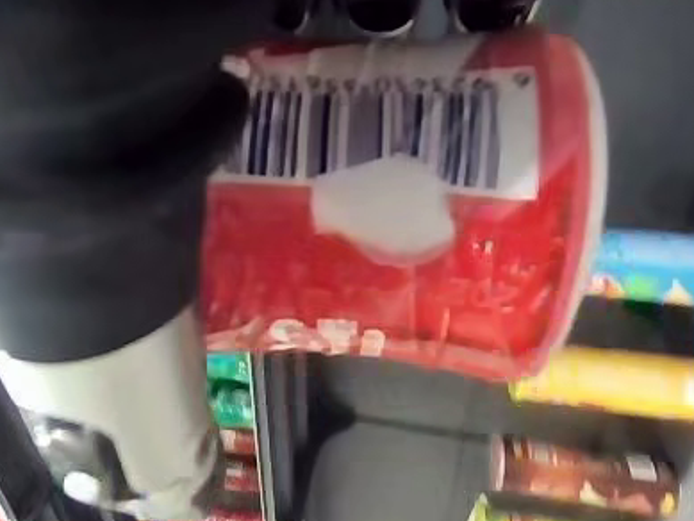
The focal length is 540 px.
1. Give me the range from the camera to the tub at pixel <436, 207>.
It's roughly 3.4 inches from the lens.
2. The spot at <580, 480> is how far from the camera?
I'd say 24.3 inches.
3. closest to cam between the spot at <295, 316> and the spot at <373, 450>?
Going with the spot at <295, 316>.
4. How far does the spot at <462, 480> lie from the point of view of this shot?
Approximately 38.2 inches.
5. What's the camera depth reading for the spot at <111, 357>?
Close to 2.6 inches.
